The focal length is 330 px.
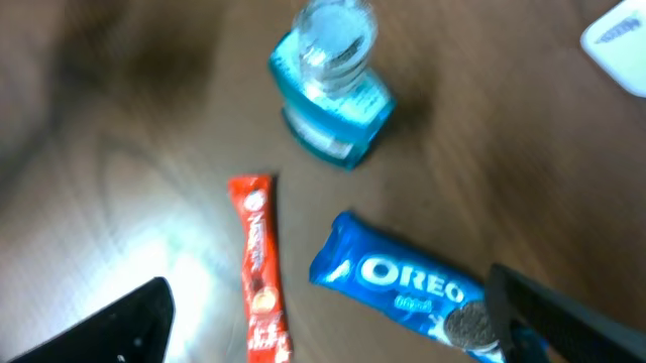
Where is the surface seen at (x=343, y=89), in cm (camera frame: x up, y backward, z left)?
(4.2, -15.2, -1.1)

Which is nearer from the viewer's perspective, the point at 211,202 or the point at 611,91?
the point at 211,202

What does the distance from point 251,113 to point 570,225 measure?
304 millimetres

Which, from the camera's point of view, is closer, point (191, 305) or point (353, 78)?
point (353, 78)

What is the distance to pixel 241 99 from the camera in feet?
0.975

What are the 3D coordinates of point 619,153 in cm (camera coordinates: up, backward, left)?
(2.4, -30.2, -27.9)

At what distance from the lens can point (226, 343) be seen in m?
0.269

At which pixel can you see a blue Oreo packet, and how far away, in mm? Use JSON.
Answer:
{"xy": [405, 287], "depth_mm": 256}

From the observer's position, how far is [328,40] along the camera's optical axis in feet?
0.416

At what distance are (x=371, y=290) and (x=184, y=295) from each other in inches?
6.12

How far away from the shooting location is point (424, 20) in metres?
0.312

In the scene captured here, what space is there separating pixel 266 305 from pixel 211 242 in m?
0.071

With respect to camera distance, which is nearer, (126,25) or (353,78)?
(353,78)

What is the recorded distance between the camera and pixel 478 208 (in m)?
0.291

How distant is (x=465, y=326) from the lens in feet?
0.832

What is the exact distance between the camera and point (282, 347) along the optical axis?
0.869 feet

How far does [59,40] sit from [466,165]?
0.391 metres

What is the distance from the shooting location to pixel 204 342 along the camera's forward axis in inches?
10.57
